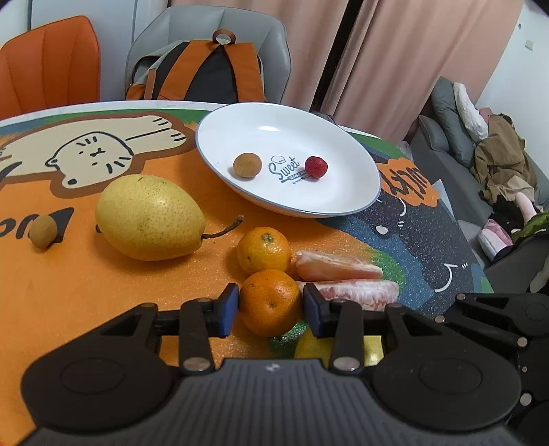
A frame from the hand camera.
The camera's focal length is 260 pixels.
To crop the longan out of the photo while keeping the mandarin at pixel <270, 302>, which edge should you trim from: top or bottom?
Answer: top
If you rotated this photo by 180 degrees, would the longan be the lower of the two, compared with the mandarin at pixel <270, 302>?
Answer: yes
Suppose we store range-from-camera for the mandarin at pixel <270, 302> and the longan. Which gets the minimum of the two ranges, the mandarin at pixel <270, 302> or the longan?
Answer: the mandarin
